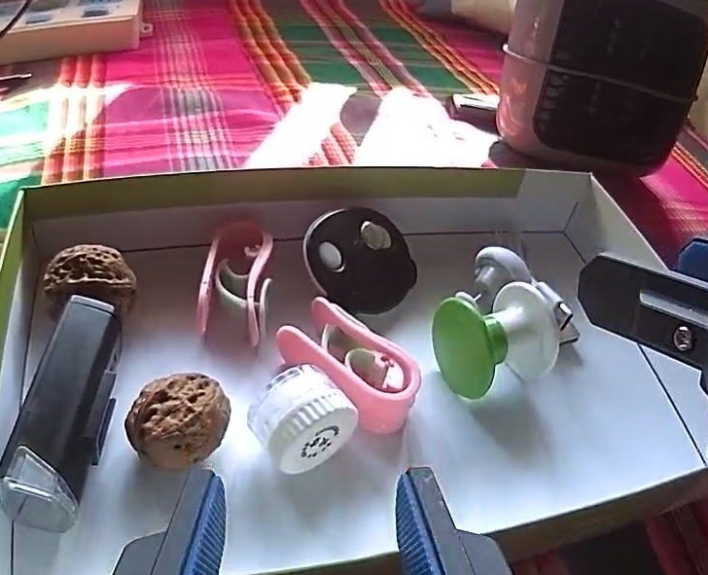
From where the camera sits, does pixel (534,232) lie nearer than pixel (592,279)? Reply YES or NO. NO.
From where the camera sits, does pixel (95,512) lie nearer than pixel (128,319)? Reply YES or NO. YES.
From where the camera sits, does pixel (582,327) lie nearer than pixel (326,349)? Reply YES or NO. NO.
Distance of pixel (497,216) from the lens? 10.3 inches.
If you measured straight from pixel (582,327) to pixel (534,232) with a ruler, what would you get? 2.3 inches.
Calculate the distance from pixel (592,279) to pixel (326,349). 3.4 inches.
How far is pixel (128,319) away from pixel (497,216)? 6.4 inches.
